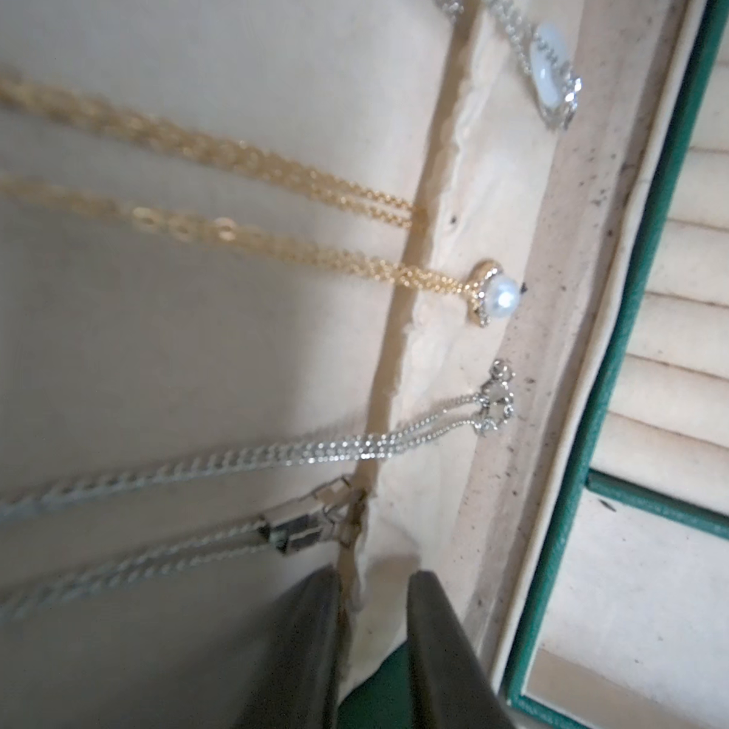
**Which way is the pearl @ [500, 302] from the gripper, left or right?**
Right!

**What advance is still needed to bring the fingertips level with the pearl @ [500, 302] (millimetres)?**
34 millimetres in the pointing direction.

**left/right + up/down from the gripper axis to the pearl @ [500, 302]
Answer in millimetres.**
It's 32 millimetres to the right and 55 millimetres up.

